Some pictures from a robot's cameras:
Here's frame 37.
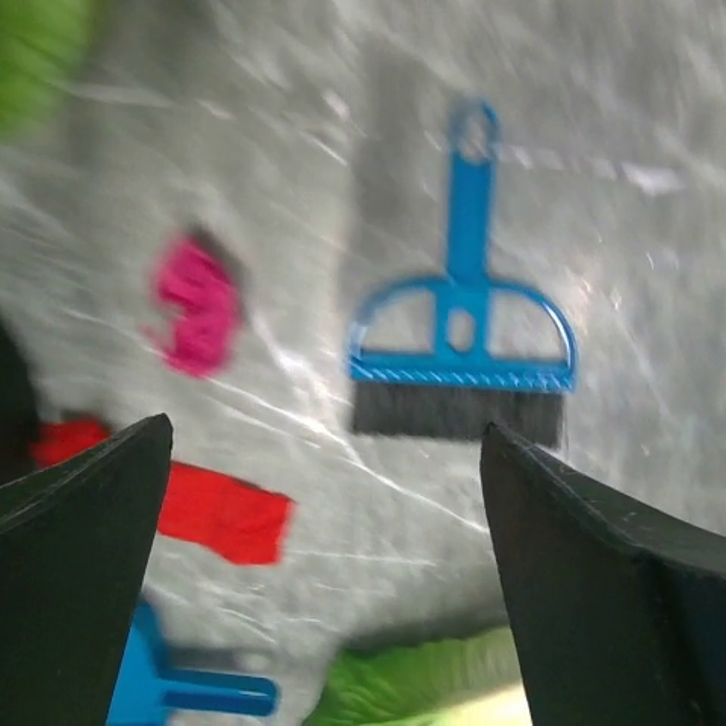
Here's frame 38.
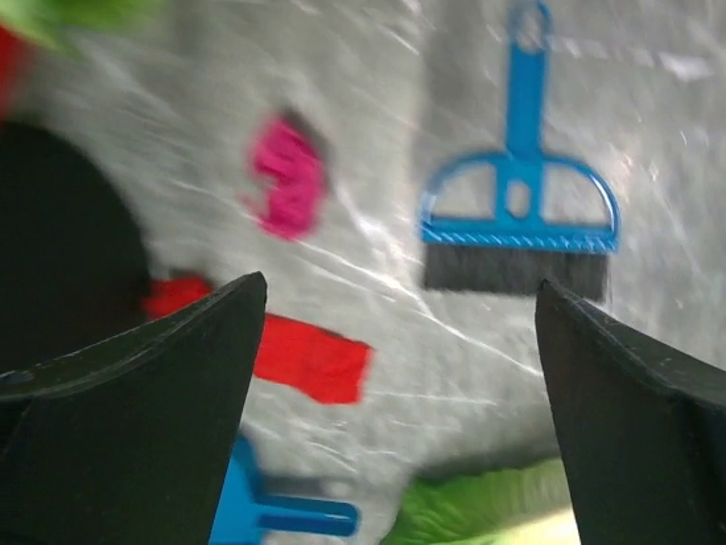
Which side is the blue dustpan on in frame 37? left
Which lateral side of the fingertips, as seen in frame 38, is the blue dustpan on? left
